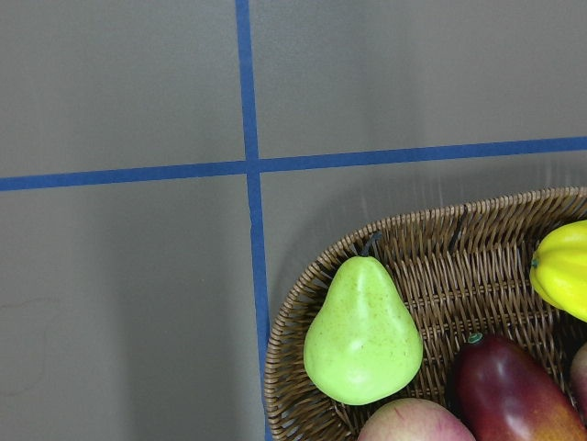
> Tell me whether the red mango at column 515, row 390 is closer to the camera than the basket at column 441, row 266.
yes
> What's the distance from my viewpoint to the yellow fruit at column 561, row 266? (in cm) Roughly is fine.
27
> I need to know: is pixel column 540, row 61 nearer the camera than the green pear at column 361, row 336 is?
no
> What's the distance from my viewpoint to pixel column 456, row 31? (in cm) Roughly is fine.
31
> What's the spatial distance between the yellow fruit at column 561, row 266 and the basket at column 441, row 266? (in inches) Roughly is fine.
3
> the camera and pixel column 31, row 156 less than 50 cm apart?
yes
